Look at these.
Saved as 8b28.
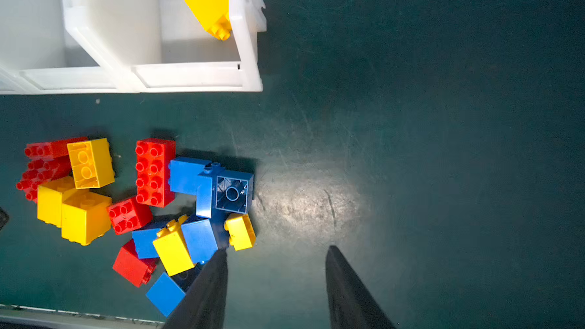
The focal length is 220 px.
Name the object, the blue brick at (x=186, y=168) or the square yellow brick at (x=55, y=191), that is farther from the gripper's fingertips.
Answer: The square yellow brick.
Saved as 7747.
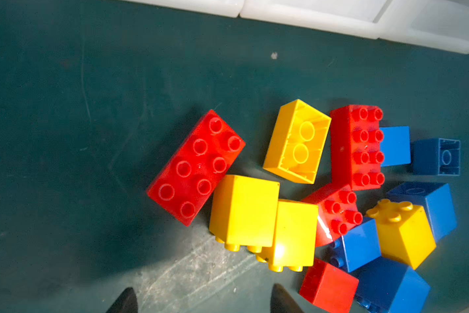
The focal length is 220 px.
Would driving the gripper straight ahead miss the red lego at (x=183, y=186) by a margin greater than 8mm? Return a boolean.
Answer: True
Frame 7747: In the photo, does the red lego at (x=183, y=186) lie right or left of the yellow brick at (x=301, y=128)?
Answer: Left.
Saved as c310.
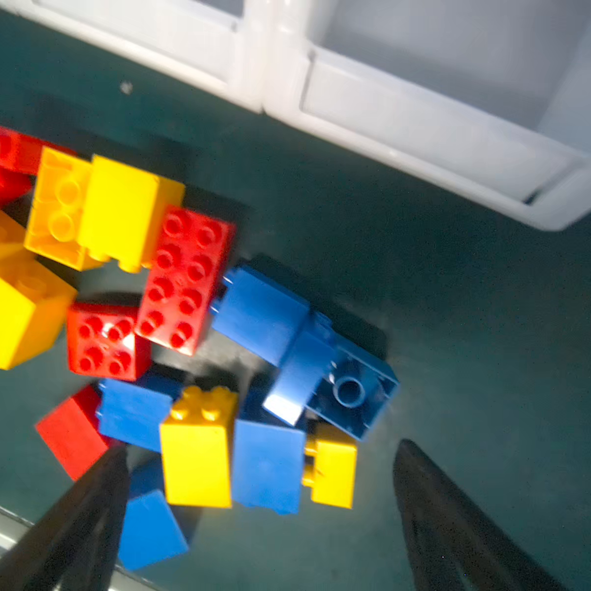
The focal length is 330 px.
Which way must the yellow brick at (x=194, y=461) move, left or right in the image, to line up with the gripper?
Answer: Right.
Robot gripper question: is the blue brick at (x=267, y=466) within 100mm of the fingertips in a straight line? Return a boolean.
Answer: True
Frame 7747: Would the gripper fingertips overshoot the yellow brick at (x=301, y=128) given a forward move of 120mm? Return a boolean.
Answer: True
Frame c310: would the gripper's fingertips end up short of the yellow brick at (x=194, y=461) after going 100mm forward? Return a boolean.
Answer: False
